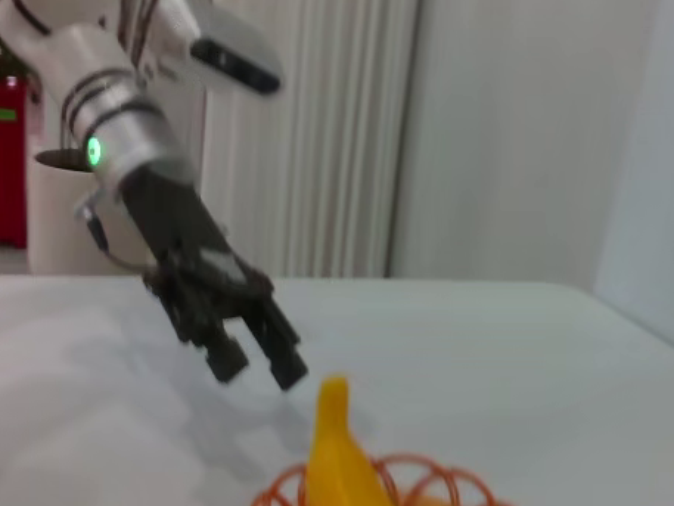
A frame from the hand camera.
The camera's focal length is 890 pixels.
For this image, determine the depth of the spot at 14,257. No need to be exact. Maybe 318 cm.
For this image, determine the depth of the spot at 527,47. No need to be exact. Maybe 144 cm.
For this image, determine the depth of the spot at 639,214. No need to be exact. Maybe 87 cm.
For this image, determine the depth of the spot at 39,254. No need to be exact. Maybe 265 cm.
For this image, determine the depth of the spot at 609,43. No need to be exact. Maybe 120 cm.
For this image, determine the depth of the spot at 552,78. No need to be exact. Maybe 135 cm.
